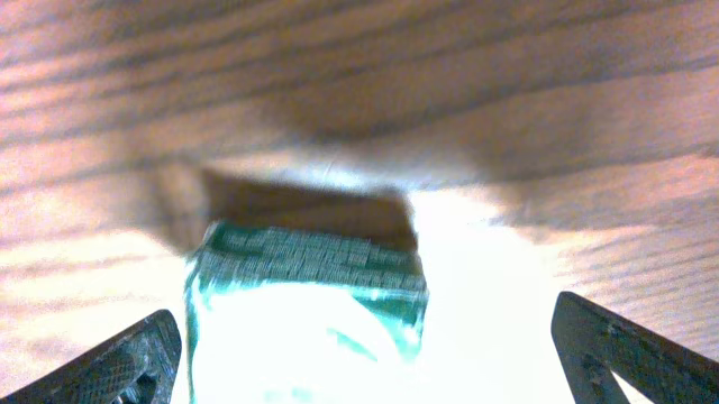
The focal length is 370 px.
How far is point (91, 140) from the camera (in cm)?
9.9
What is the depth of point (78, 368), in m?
0.065
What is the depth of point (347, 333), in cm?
9.0
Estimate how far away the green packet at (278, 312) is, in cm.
8.9
